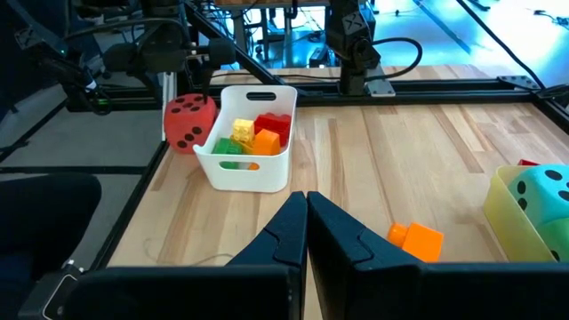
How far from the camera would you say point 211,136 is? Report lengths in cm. 46.0 centimetres
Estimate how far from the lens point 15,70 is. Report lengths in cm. 240.4 centimetres
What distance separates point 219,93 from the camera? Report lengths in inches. 25.7 inches
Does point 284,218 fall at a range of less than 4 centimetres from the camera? no
